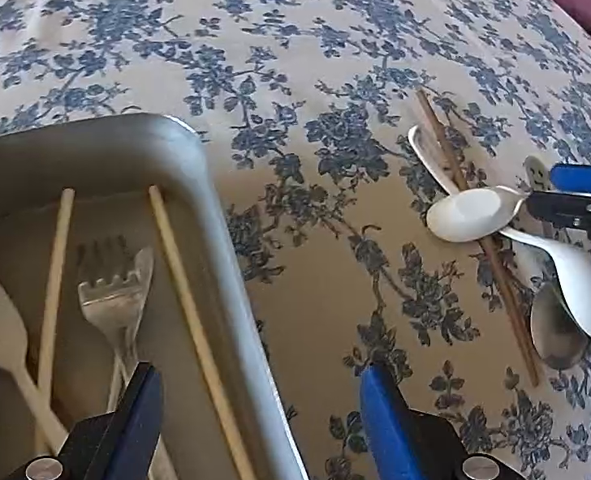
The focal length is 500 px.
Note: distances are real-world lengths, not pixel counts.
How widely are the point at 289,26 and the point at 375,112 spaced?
11.3 cm

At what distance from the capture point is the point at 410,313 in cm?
24.2

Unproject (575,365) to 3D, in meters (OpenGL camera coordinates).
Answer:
(0.157, -0.069, -0.241)

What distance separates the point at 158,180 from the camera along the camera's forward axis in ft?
0.801

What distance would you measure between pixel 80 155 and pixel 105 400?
0.113 m

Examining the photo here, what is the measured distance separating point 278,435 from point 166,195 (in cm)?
13.8

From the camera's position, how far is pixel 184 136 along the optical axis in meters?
0.215

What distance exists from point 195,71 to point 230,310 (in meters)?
0.188

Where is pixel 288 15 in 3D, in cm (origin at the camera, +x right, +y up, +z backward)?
(-0.4, 18.7, -38.8)

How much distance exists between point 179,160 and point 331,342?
0.110 meters

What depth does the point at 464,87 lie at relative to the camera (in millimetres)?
373

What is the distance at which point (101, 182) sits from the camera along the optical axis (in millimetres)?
234

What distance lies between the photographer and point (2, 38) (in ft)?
1.041

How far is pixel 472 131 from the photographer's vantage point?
13.38 inches

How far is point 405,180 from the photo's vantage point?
0.296m

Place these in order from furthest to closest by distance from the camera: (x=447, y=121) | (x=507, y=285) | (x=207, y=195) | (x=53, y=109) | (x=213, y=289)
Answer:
(x=447, y=121) > (x=53, y=109) > (x=507, y=285) > (x=213, y=289) > (x=207, y=195)

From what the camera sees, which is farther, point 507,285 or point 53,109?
point 53,109

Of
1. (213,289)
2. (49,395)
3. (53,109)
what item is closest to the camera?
(49,395)

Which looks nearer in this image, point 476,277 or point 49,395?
point 49,395

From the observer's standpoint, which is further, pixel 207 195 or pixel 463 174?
pixel 463 174

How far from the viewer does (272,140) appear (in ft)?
0.967

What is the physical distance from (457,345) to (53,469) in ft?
0.672

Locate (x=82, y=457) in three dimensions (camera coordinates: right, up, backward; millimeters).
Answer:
(-39, -40, -80)
